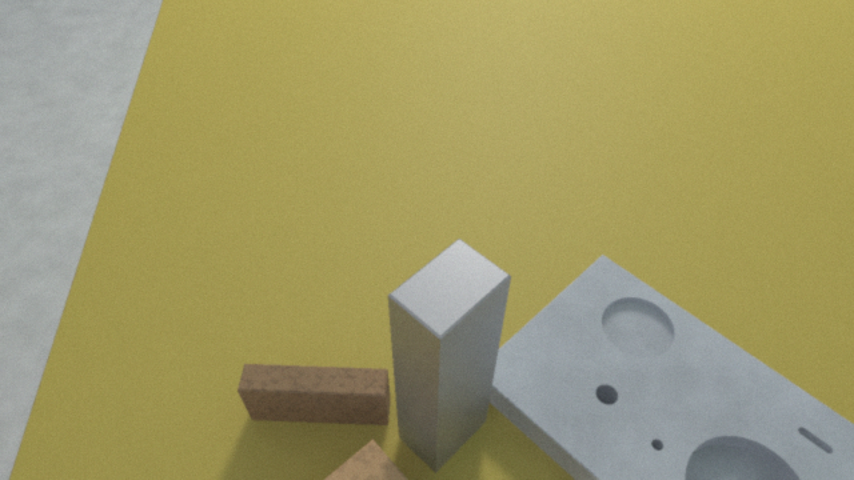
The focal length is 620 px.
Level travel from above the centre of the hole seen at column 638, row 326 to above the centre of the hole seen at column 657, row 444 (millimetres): 64
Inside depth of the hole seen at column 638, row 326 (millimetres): 4
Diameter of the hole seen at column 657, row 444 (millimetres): 5
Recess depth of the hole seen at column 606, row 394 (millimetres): 15
